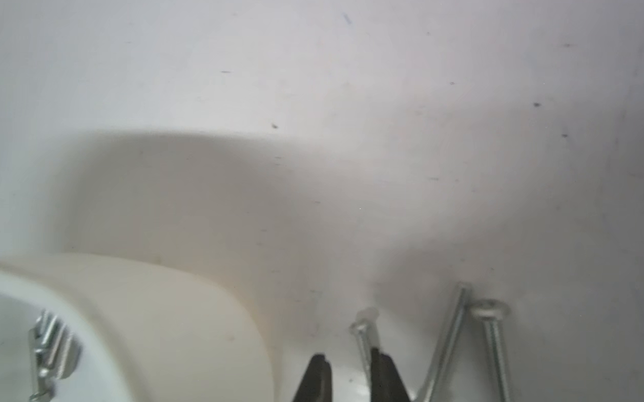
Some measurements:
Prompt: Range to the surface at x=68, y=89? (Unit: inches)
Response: 7.4 inches

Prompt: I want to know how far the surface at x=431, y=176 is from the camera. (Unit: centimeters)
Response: 11.3 centimeters

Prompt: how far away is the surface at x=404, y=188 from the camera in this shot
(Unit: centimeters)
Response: 11.6 centimeters

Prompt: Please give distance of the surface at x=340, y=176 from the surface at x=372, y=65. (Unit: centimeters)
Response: 3.9 centimeters

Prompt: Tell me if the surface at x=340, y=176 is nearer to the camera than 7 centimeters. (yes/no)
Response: no

